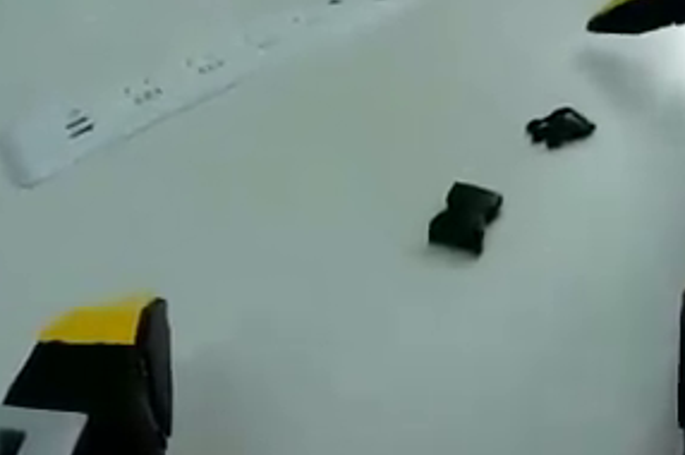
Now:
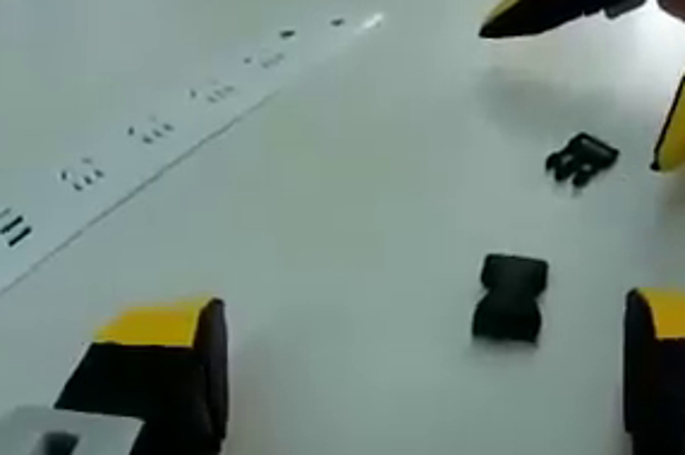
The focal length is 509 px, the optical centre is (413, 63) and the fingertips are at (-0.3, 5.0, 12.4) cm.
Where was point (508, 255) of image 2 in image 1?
[477, 188]
